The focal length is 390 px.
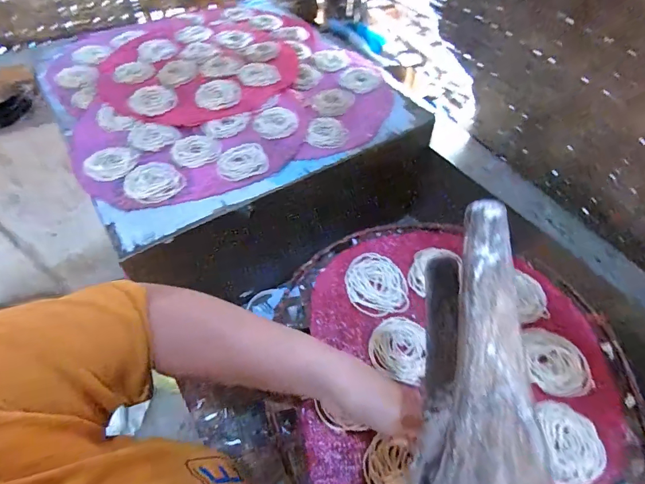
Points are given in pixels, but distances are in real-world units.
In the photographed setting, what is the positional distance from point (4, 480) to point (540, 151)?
2.708 feet

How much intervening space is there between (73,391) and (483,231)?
0.887ft

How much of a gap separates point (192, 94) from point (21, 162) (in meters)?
0.667

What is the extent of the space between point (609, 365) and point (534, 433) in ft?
1.099

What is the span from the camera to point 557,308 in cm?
45.4

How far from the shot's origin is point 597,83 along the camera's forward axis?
583 millimetres

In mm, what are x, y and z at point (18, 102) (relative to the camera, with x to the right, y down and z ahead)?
(-753, -345, 974)

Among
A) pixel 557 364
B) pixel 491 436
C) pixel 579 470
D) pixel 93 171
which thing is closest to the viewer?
pixel 491 436

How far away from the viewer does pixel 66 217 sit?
1165mm

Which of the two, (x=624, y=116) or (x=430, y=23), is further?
(x=430, y=23)

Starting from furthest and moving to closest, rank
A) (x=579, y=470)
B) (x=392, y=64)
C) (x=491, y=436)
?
1. (x=392, y=64)
2. (x=579, y=470)
3. (x=491, y=436)

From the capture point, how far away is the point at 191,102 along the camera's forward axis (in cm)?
64.1

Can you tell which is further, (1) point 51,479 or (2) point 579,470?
(2) point 579,470

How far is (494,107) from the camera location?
2.516ft

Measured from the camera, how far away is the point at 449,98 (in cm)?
94.6

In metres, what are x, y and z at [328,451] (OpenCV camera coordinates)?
(0.006, 0.198, 0.366)

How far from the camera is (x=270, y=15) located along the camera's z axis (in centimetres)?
85.5

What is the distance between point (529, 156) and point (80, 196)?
3.865ft

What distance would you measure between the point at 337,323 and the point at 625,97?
0.538 meters

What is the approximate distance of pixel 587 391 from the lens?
397 mm

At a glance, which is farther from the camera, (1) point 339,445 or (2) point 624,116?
(2) point 624,116

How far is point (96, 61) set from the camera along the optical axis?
72.7 centimetres

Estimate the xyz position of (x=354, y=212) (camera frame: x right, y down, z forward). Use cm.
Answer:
(4.4, -4.1, 53.8)
